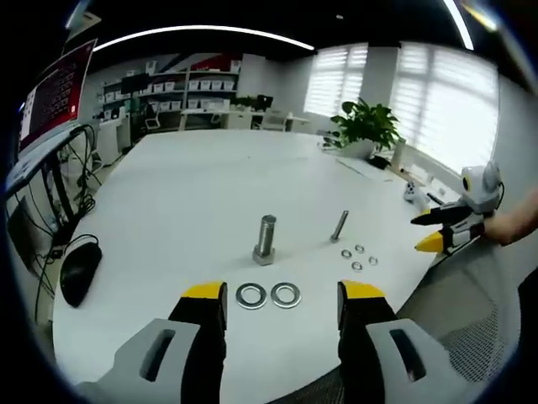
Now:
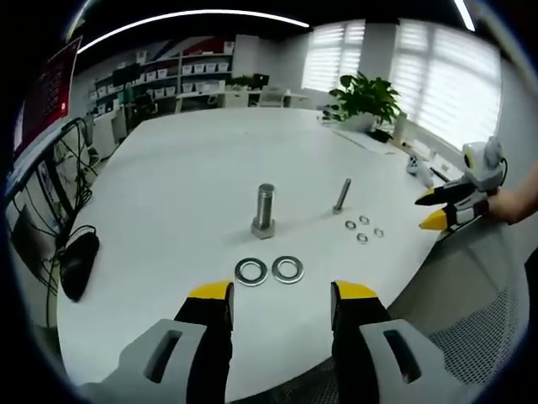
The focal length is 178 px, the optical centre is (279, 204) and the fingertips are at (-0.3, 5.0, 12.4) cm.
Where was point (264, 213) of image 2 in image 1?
[265, 242]
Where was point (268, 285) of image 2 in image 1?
[267, 309]
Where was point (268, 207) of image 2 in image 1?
[270, 237]
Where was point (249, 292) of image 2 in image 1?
[248, 314]
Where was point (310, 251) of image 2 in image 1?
[307, 278]
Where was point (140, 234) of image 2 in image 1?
[143, 250]
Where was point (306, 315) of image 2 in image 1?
[301, 335]
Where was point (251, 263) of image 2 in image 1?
[252, 288]
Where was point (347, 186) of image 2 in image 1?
[344, 217]
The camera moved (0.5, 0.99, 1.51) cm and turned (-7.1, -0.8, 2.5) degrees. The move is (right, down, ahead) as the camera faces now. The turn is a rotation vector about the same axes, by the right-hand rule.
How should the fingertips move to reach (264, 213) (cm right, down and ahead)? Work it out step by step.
Same point in image 1: (265, 242)
Lens distortion: small
Without the rotation = (265, 242) rotated by (7.1, 0.8, -2.5) degrees = (269, 220)
Shift in y = 220 - 213 = 7 px, too small to triangulate
Depth: about 21.0 cm
Right of the camera = (x - centre x) * depth / focal length = (264 - 279) * 21.0 / 178 = -1.8 cm
Down from the camera = (y - centre y) * depth / focal length = (213 - 204) * 21.0 / 178 = 1.1 cm
From the fingertips = (right, down, depth) - fingertips = (-1.8, 1.1, 21.0) - (-0.3, 5.0, 12.4) = (-1.5, -3.9, 8.6) cm
Between the fingers? no
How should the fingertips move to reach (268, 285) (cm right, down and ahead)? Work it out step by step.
Same point in image 1: (267, 309)
Lens distortion: too large to triangulate
Depth: about 17.6 cm
Right of the camera: about -1.2 cm
Down from the camera: about 8.7 cm
From the fingertips = (right, down, depth) - fingertips = (-1.2, 8.7, 17.6) - (-0.3, 5.0, 12.4) = (-0.9, 3.7, 5.2) cm
Between the fingers? no
